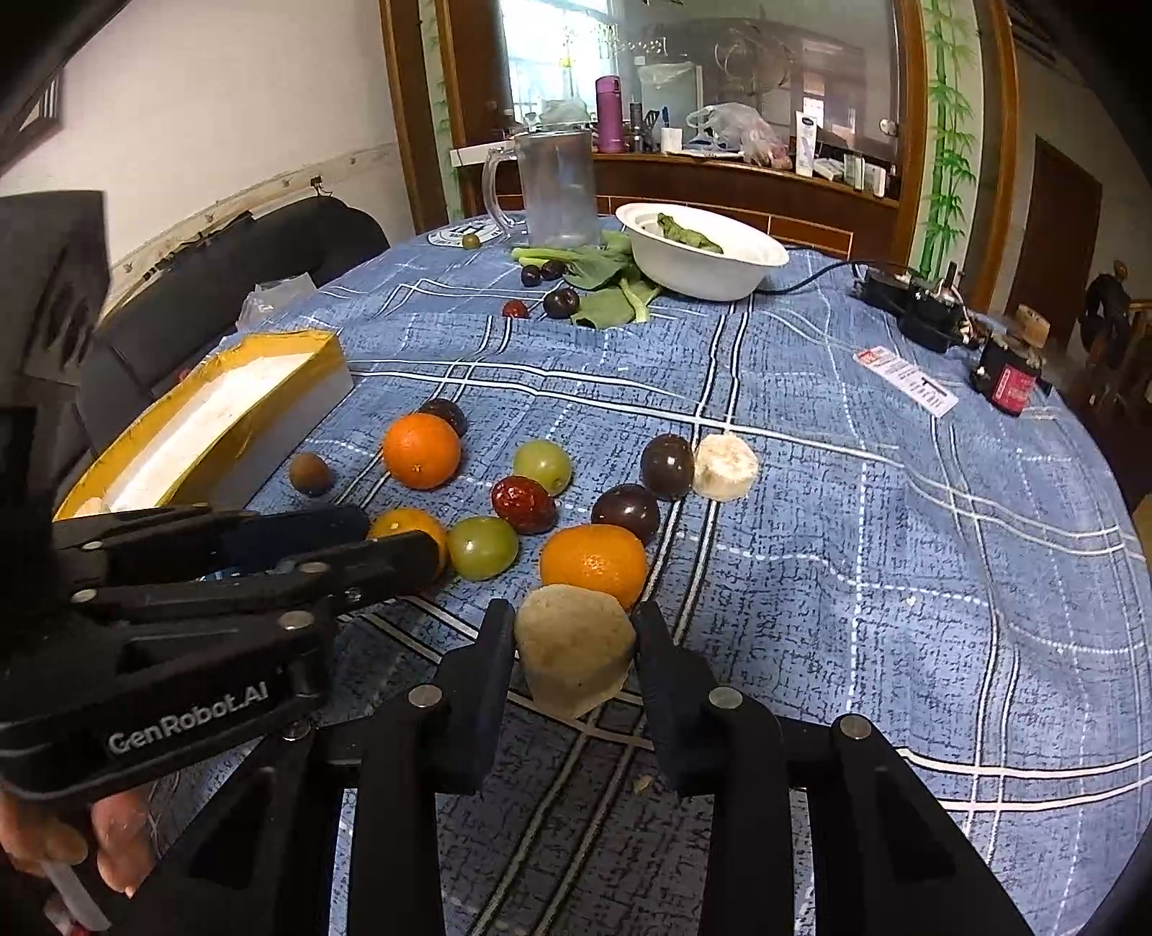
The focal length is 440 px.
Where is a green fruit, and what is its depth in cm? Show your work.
Pixel: (541, 459)
Endpoints: (518, 449), (570, 479)
Size in the image = √((570 − 518)² + (479 − 449)²) = 60 px
True size ≈ 2.6 cm
Depth = focal length × true size ÷ size in the image = 440 × 2.6 ÷ 60 = 19.1 cm
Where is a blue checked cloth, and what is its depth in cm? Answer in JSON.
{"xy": [945, 579], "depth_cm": 13.6}
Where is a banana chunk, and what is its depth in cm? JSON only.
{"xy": [726, 463], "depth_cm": 18.3}
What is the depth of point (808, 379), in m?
0.24
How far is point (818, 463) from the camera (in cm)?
19.1
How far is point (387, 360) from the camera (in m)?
0.29
